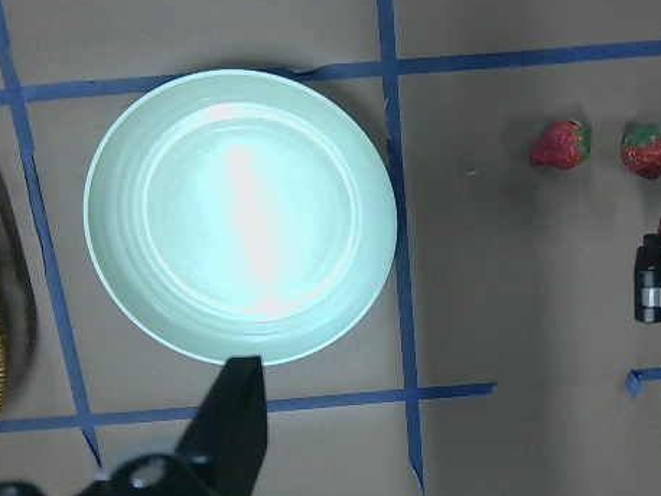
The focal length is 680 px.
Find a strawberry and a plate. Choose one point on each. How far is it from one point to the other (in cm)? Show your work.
Strawberry: pixel (565, 147), depth ≈ 42.3 cm
Plate: pixel (240, 205), depth ≈ 44.5 cm
Difference across the image ≈ 21.2 cm
Depth difference = 44.5 - 42.3 = 2.2 cm
Distance = √(difference across the image² + depth difference²) = √(21.2² + 2.2²) = 21.3 cm
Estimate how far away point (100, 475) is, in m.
0.503
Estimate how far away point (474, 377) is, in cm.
49.5
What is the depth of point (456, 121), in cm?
44.3
